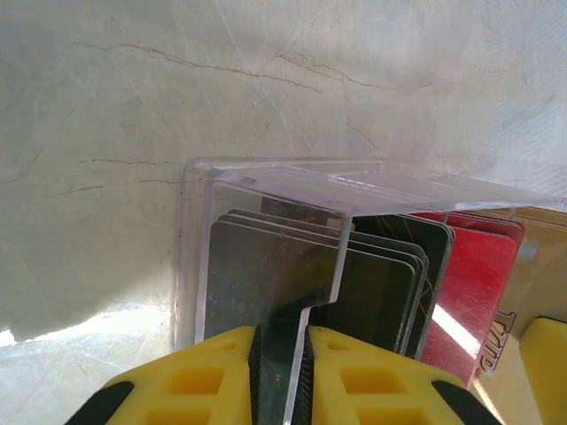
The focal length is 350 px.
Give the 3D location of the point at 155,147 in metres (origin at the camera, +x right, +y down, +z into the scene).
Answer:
(-0.032, -0.017, 0.090)

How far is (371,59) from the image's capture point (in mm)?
131

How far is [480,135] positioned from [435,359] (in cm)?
15.3

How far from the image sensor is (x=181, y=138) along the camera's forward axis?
0.308 ft

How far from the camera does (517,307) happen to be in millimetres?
127

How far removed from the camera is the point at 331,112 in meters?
0.126

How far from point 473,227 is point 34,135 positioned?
115mm

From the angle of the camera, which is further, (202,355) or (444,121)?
(444,121)

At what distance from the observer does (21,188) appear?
0.246 ft

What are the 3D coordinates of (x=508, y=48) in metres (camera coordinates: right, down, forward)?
(0.134, -0.096, 0.199)

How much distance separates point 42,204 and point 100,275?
0.078 ft

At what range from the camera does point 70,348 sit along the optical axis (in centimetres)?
9.2

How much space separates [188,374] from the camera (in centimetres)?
7.0

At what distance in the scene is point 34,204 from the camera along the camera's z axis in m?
0.077

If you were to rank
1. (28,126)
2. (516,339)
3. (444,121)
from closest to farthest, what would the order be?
(28,126), (516,339), (444,121)

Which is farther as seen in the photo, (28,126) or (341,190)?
(341,190)

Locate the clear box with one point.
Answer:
(372, 183)

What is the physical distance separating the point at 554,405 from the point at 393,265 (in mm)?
78
